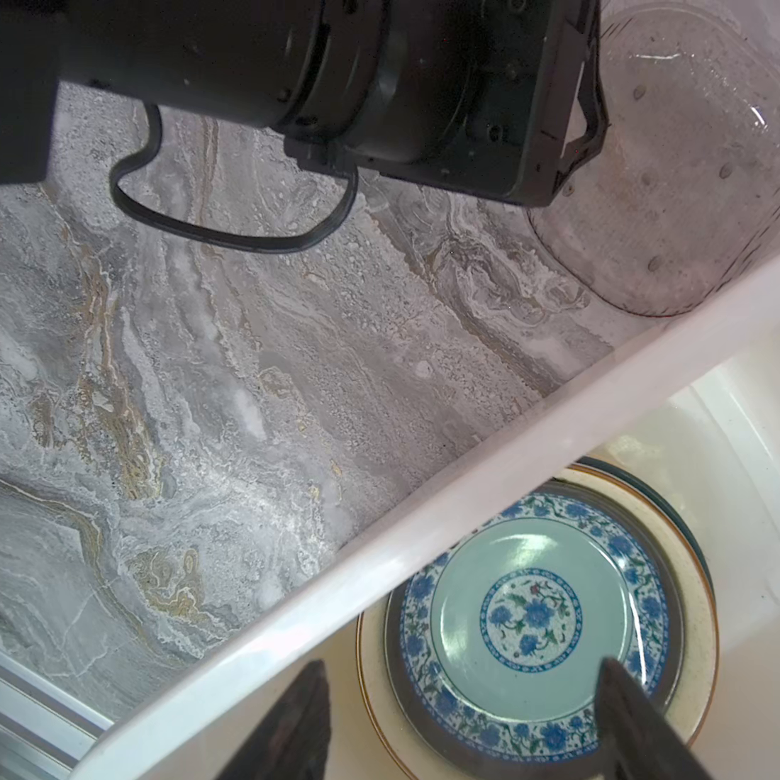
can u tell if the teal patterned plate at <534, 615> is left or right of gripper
right
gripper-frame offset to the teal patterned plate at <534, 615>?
right: 4.1 cm, then down: 11.4 cm, then forward: 12.2 cm
